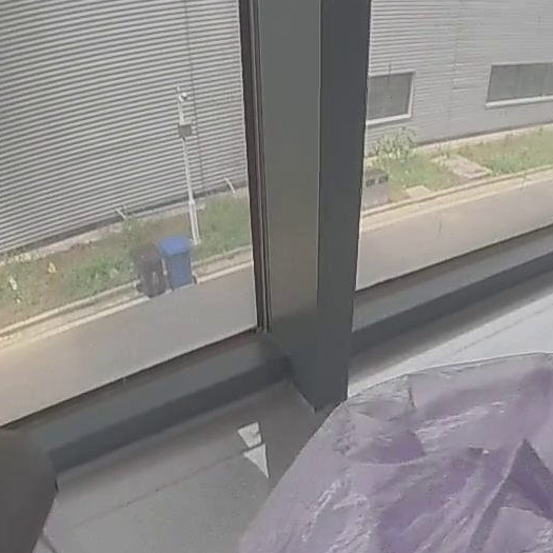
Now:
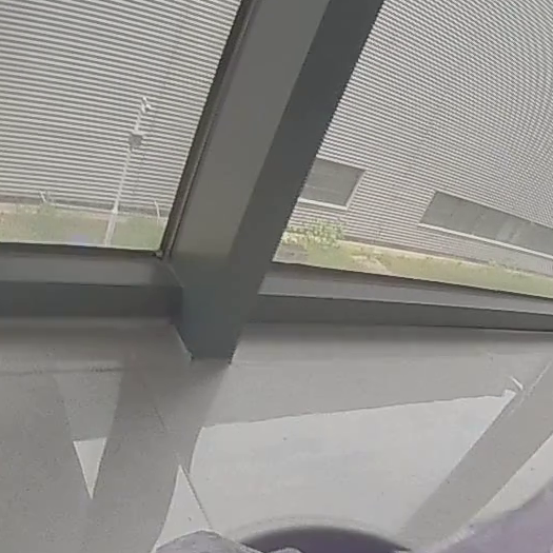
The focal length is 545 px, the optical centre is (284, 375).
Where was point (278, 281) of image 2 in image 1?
[367, 308]
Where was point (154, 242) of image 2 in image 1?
[250, 305]
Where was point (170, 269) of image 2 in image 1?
[272, 339]
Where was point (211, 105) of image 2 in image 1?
[255, 205]
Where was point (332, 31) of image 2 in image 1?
[332, 137]
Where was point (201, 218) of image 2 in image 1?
[283, 299]
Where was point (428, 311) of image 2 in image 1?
[507, 273]
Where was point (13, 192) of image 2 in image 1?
[128, 335]
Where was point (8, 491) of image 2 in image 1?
out of view
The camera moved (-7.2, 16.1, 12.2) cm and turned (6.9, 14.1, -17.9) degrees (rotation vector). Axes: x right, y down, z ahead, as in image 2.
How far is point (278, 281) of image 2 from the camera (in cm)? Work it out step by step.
Same point in image 1: (367, 308)
Lens distortion: small
With the camera's turn undone = (367, 308) rotated by (-6.9, -14.1, 17.9) degrees = (240, 381)
Disparity in y = 381 − 281 = 100 px
Pixels from centre = 381 − 375 = 6 px
Depth = (focal length × move down − pixels from centre × move ahead) ÷ disparity = (545 × 16.1 − 6 × 12.2) ÷ 100 = (8774.5 − 73.2) ÷ 100 = 8701.3 ÷ 100 = 87.0 cm
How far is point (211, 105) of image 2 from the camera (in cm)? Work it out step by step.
Same point in image 1: (255, 205)
Lens distortion: too large to triangulate
Estimated depth ≈ 65.4 cm
